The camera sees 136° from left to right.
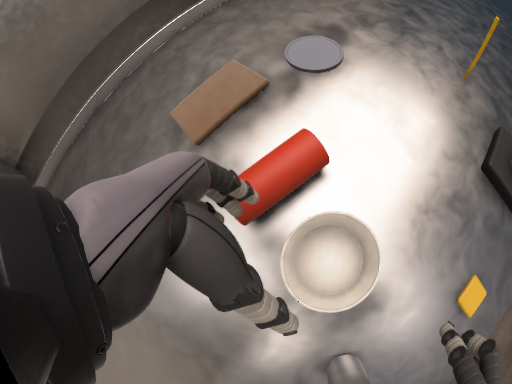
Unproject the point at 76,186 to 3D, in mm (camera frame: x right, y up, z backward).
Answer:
(-507, 16, -463)

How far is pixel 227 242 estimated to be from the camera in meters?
0.083

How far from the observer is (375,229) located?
0.854ft

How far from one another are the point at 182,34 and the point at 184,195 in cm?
68.7

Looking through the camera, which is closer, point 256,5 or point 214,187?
point 214,187

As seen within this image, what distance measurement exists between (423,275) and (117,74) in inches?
34.09

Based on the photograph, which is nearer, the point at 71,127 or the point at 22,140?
the point at 71,127

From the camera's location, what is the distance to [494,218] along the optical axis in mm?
198

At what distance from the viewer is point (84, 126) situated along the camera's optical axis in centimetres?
53.9

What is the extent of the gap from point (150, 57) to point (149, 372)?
82.0cm

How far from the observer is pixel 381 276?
9.49 inches

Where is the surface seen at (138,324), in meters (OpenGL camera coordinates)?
(-0.220, -0.248, -0.309)

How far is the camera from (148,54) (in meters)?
0.527

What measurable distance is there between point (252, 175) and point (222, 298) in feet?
0.622

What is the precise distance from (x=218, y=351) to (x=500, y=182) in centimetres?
53.1

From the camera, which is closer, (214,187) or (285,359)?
(214,187)

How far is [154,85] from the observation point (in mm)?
470

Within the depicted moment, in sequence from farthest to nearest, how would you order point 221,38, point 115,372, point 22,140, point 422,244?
point 22,140 → point 221,38 → point 115,372 → point 422,244

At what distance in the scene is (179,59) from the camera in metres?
0.476

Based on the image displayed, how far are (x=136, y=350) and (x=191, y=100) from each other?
0.511 meters

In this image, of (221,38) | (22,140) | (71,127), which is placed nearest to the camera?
(221,38)

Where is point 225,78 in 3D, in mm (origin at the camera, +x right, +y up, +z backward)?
(-60, 225, -385)

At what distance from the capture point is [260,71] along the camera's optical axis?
0.385 meters
